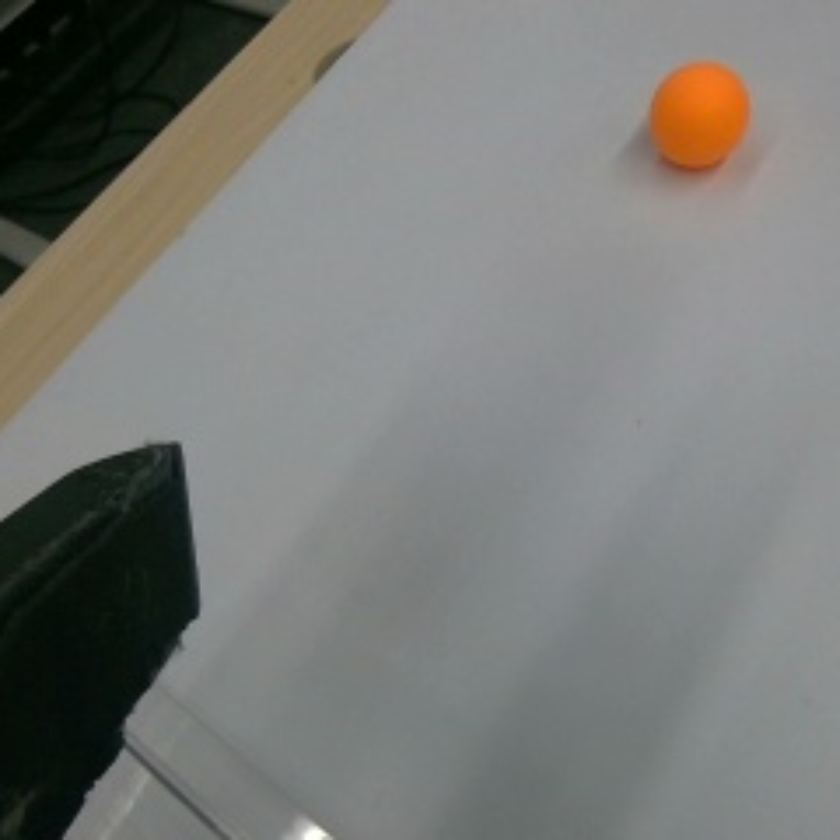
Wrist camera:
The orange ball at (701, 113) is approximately 4.0 centimetres in width.
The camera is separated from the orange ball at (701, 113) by 30.0 centimetres.
